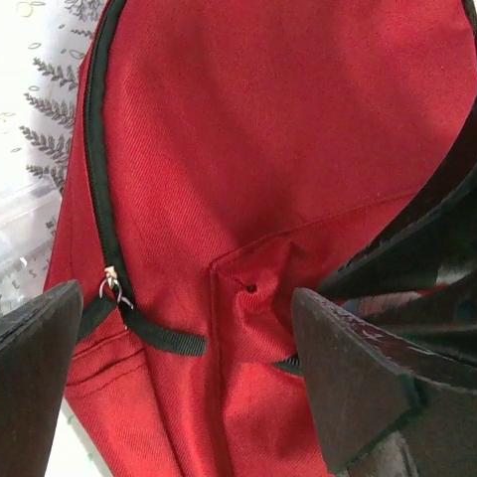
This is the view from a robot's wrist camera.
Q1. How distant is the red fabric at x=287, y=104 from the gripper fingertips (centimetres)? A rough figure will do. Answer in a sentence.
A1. The red fabric at x=287, y=104 lies roughly 13 centimeters from the fingertips.

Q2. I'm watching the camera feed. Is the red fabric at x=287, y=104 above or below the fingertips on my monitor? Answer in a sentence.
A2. In the picture, the red fabric at x=287, y=104 is above the fingertips.

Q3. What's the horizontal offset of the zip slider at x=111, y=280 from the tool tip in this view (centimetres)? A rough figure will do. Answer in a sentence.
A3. The lateral offset of the zip slider at x=111, y=280 from the gripper fingertips is 3 centimeters left.

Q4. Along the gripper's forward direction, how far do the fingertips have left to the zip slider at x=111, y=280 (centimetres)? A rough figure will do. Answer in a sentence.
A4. The gripper's remaining advance to be level with the zip slider at x=111, y=280 is 2 centimeters.

